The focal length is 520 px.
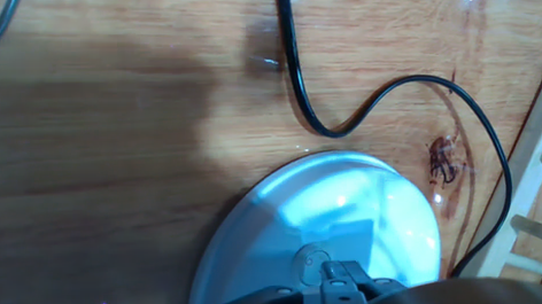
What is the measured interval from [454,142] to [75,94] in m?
0.214

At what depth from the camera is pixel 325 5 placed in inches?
9.02

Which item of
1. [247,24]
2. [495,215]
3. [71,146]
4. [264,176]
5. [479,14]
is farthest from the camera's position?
[495,215]

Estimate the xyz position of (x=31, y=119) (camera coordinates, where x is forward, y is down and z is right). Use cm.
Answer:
(17.6, -1.1, -8.2)

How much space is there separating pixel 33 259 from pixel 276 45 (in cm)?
12.8

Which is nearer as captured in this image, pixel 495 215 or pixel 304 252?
pixel 304 252

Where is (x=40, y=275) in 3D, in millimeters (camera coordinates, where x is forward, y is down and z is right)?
(193, 47, -87)

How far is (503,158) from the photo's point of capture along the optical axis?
289 millimetres

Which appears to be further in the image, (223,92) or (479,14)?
(479,14)

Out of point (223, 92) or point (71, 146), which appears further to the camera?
point (223, 92)

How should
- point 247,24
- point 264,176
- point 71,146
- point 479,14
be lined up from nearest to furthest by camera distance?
point 71,146, point 247,24, point 264,176, point 479,14

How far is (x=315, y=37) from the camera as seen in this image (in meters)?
0.231

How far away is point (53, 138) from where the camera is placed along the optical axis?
18.2 cm

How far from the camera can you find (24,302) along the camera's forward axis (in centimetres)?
19.3

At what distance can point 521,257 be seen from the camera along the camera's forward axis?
1.177 feet

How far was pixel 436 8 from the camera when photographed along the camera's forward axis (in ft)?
0.874

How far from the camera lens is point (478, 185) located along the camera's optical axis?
1.075 feet

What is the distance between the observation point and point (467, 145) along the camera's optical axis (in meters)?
0.311

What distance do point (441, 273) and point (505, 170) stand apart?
0.263 feet

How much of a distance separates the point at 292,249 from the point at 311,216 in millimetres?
17

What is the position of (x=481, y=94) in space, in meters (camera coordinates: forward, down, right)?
(0.305, -0.033, 0.121)

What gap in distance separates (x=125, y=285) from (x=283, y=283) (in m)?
0.066

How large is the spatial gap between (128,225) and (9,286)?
0.047 meters
